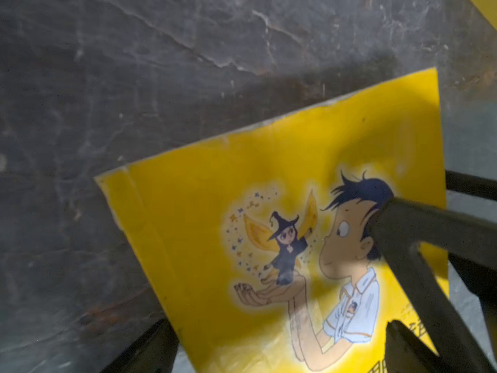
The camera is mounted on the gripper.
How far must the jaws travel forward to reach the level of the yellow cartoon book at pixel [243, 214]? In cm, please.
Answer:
1.6 cm
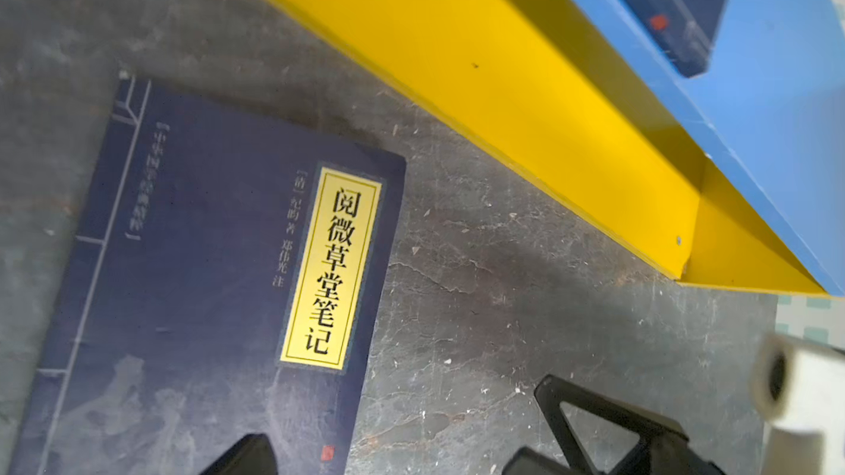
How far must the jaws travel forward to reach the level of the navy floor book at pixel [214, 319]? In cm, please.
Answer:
9.2 cm
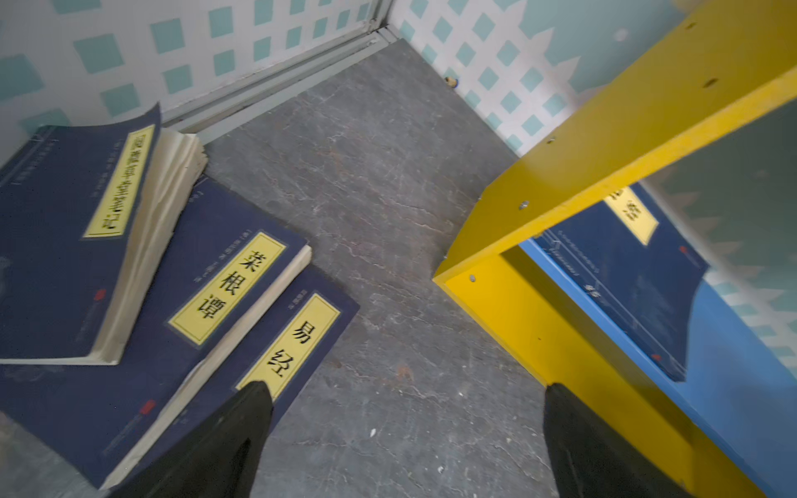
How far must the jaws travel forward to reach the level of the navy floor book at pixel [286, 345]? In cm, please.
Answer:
11.8 cm
